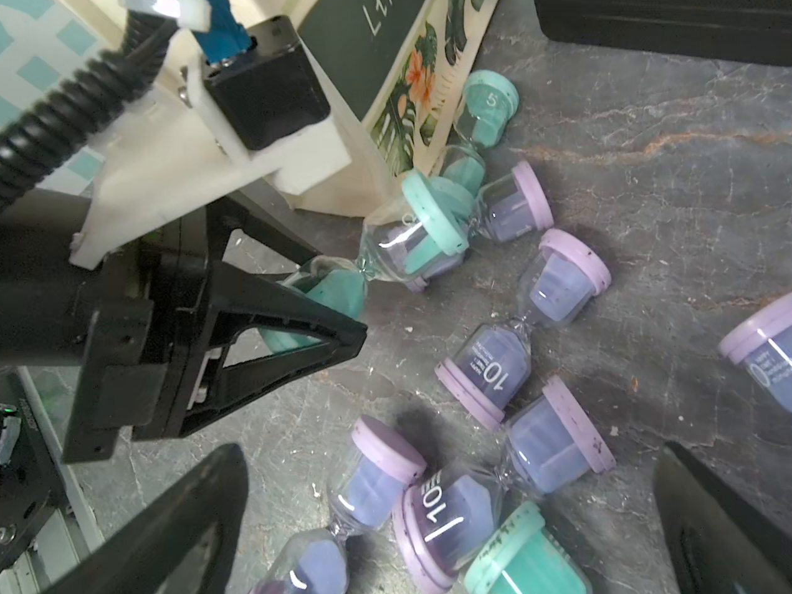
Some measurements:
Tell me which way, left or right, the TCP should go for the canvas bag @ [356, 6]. Left
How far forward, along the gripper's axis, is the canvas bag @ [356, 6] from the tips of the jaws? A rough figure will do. About 20 cm
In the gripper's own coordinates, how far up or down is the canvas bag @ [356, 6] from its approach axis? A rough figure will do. 9 cm up
